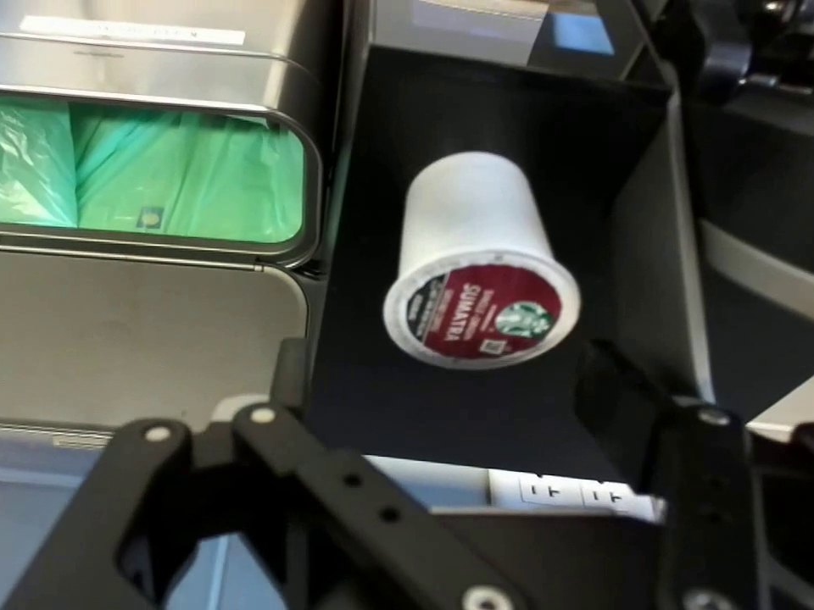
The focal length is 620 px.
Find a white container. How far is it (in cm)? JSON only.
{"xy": [481, 255], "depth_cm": 14.6}
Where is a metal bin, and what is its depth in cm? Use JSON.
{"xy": [162, 80], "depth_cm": 31.2}
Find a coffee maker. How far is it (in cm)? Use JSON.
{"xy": [494, 414], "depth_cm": 27.9}
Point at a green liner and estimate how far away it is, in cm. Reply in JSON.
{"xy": [187, 182], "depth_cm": 42.1}
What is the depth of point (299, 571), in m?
0.103
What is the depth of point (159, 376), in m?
0.362
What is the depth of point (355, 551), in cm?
8.2
